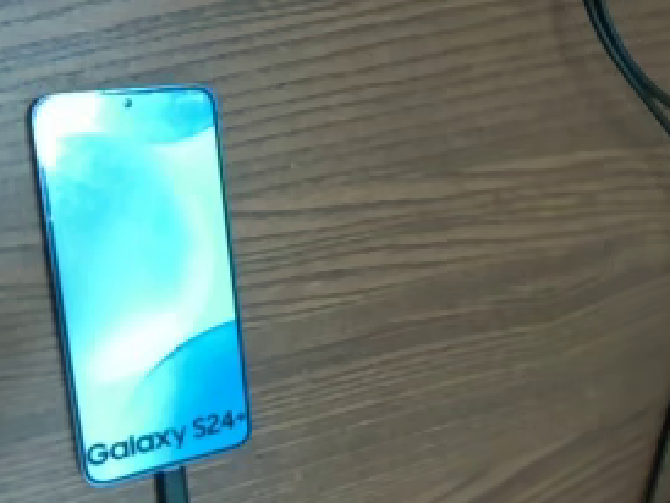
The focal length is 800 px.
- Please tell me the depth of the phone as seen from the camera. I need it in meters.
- Around 0.316 meters.
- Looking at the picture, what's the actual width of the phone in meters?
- Around 0.072 meters across.
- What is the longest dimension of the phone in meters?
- 0.156 meters end to end.
